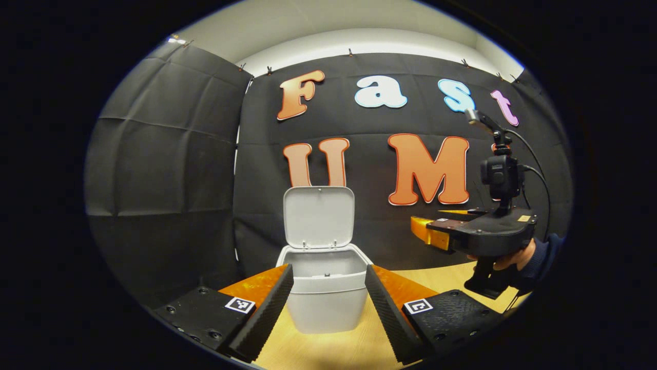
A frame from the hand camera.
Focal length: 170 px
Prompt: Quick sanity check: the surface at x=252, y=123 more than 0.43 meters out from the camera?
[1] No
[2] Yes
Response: 2

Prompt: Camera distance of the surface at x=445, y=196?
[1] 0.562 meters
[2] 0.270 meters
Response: 1

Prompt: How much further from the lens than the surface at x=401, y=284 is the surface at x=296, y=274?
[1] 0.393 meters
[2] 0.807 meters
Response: 1

